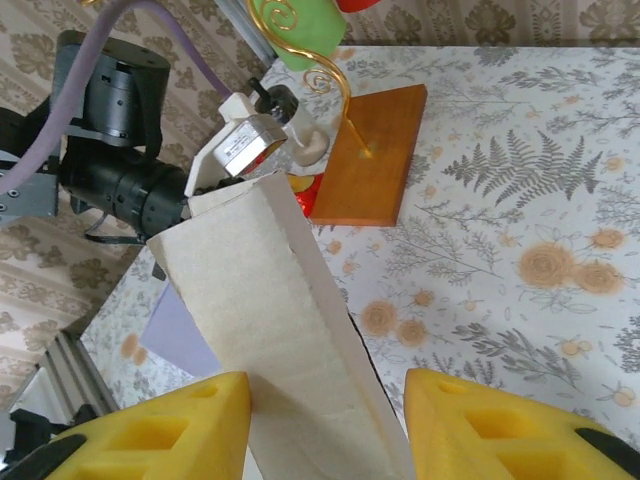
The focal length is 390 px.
Depth comparison between the point at (362, 414) and the point at (583, 31): which is farther? Answer: the point at (583, 31)
Tell me which of the point at (531, 384) and the point at (590, 41) is more distant from the lens. Answer: the point at (590, 41)
What's the straight distance from the point at (583, 31) over to the point at (362, 414)? I need it in inches. Answer: 21.5 inches
Report the depth value at the point at (262, 14). I need it in inches. Answer: 14.8 inches
